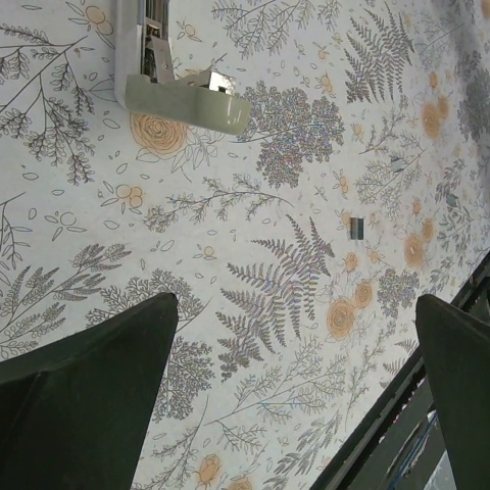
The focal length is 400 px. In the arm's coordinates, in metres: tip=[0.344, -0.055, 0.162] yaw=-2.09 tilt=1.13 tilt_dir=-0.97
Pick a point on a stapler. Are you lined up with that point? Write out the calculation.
Stapler: at (200, 99)
Spot straight below the gripper: (141, 290)
Error right in the picture ≈ -0.021 m, ignoring height (the point only appears right of the landing spot because of the viewpoint)
Error up in the picture ≈ 0.083 m
Picture right, in the arm's axes = (cos(yaw), sin(yaw)) = (cos(-2.09), sin(-2.09)) = (-0.496, -0.868)
Picture up, in the arm's axes = (-sin(yaw), cos(yaw)) = (0.868, -0.496)
Move = error right * picture right + error up * picture up = -0.021 * (-0.496, -0.868) + 0.083 * (0.868, -0.496) = (0.082, -0.023) m
New position = tip + move = (0.344, -0.055) + (0.082, -0.023) = (0.426, -0.078) m
Distance to move = sqrt(0.082^2 + (-0.023)^2) = 0.085 m
Lined up (within 0.02 m)? 0.085 >= 0.02, so no
